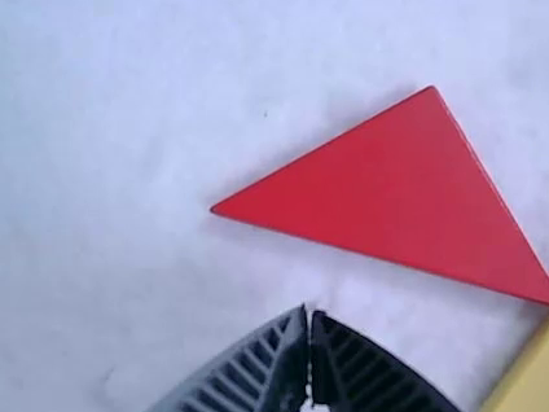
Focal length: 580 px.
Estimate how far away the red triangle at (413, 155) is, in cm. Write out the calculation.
True size: about 4.8 cm
Endpoints: (385, 259), (432, 87)
Apparent size = sqrt((432 - 385)^2 + (259 - 87)^2) = 178 px
Depth = focal length * true size / apparent size = 580 * 4.8 / 178 = 15.6 cm
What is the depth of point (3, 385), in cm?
15.4
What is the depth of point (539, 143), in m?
0.164
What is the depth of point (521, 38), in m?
0.167
